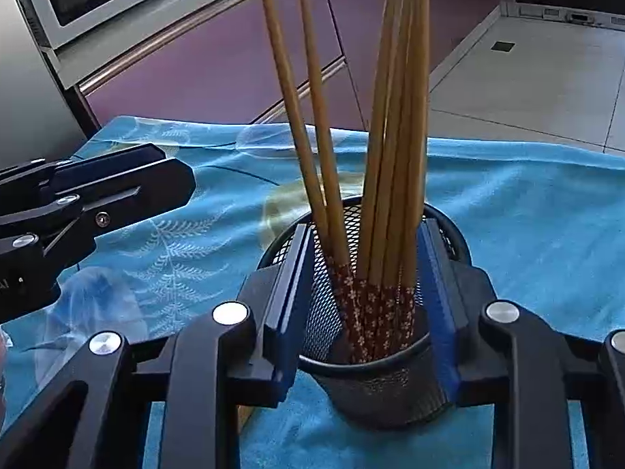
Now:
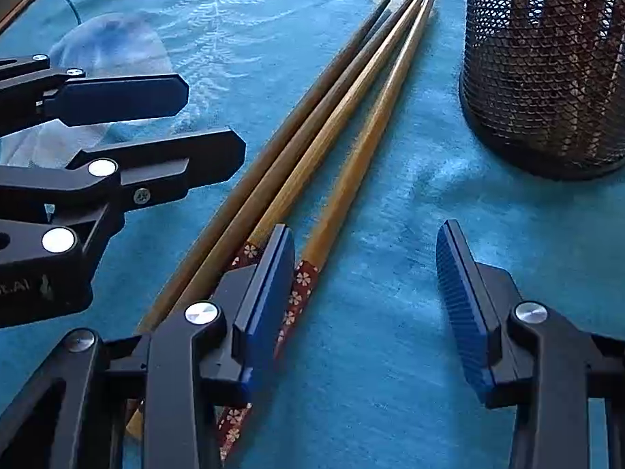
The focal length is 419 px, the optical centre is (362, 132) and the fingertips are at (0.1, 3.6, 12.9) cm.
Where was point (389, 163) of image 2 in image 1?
[275, 416]
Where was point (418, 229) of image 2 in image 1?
[288, 460]
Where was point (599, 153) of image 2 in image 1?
[411, 414]
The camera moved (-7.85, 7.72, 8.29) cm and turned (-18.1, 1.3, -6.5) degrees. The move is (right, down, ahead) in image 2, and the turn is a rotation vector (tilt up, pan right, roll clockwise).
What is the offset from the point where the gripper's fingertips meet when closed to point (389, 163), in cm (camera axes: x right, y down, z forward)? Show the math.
Same point in image 1: (275, 416)
Lens distortion: too large to triangulate
Depth by eye ≈ 15.1 cm
Right of the camera = (x − centre x) × depth / focal length = (389 − 362) × 15.1 / 419 = 1.0 cm
Down from the camera = (y − centre y) × depth / focal length = (163 − 132) × 15.1 / 419 = 1.1 cm
Offset = (right, down, depth) − fingertips = (1.0, 1.1, 15.1) − (0.1, 3.6, 12.9) = (0.9, -2.5, 2.2) cm
Between the fingers? no
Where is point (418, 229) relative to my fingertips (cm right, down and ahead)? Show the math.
Same point in image 1: (288, 460)
Lens distortion: too large to triangulate
Depth by eye ≈ 13.4 cm
Right of the camera = (x − centre x) × depth / focal length = (418 − 362) × 13.4 / 419 = 1.8 cm
Down from the camera = (y − centre y) × depth / focal length = (229 − 132) × 13.4 / 419 = 3.1 cm
Offset = (right, down, depth) − fingertips = (1.8, 3.1, 13.4) − (0.1, 3.6, 12.9) = (1.7, -0.5, 0.5) cm
Between the fingers? maybe
